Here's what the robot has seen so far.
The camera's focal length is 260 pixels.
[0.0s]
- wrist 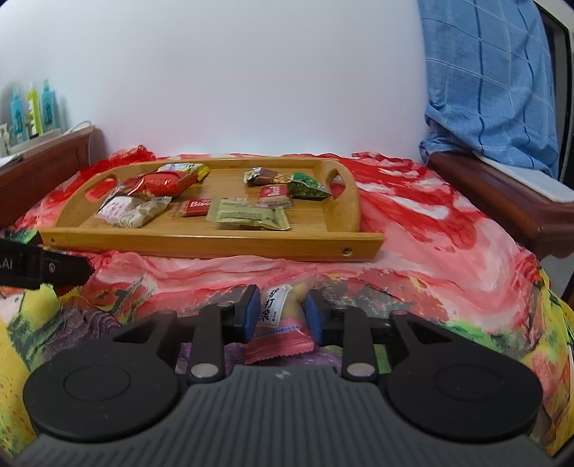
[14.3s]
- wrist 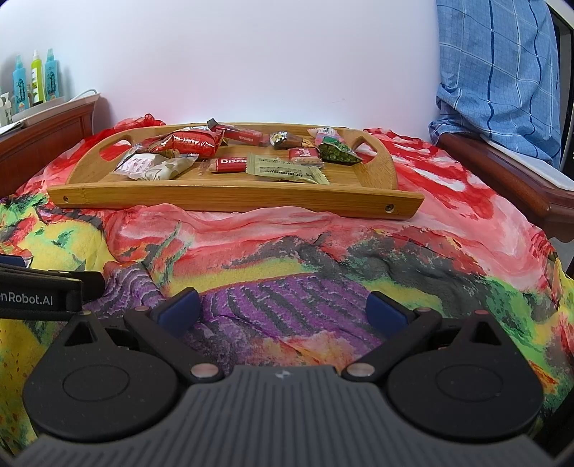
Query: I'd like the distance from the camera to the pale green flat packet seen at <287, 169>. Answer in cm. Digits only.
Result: 24.6
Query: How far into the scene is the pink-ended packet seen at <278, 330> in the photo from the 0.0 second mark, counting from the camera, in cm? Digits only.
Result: 12.3
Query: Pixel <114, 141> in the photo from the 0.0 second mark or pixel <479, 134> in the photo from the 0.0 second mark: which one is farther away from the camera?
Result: pixel <114, 141> in the photo from the 0.0 second mark
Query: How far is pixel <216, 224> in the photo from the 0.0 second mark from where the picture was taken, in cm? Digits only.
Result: 26.6
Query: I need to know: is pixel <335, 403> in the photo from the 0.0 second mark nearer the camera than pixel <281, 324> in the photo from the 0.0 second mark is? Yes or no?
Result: yes
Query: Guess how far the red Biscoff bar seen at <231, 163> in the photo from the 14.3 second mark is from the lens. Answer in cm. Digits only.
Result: 27.4
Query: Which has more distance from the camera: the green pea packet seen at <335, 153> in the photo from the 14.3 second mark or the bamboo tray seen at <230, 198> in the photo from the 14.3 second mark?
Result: green pea packet
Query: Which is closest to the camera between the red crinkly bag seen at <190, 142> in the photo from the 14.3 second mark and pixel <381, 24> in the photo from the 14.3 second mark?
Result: red crinkly bag seen at <190, 142> in the photo from the 14.3 second mark
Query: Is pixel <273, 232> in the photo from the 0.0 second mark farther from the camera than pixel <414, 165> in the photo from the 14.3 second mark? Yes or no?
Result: no
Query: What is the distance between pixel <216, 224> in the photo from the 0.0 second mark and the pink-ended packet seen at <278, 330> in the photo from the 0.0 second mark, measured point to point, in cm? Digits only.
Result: 16.6
